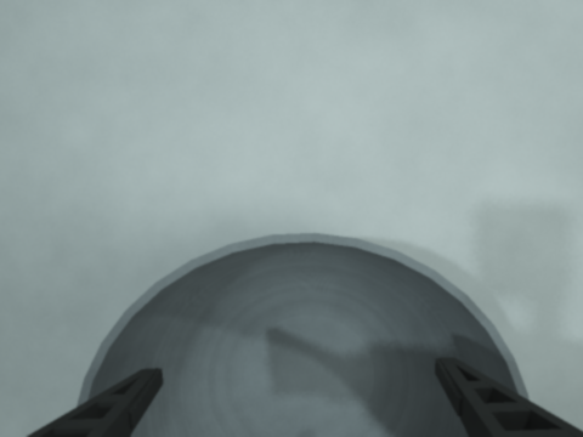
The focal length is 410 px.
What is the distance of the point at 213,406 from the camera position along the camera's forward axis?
0.201 metres

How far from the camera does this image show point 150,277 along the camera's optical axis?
206 mm

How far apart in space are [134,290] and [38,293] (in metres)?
0.046

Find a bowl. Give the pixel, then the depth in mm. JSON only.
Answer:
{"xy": [300, 344], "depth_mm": 200}

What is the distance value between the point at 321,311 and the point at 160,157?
4.13 inches

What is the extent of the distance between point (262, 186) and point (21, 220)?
11.6 centimetres

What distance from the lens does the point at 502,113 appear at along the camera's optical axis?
0.186m

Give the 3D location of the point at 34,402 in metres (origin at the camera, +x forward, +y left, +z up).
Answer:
(0.217, 0.127, -0.092)

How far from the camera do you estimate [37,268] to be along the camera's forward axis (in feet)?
0.685

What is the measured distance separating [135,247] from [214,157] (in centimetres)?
5.8

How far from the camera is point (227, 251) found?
0.449ft

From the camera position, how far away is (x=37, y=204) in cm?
20.5

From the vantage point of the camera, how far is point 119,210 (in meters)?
0.203

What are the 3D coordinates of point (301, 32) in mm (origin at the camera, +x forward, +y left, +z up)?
(188, -5, 85)

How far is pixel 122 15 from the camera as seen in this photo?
0.634 ft
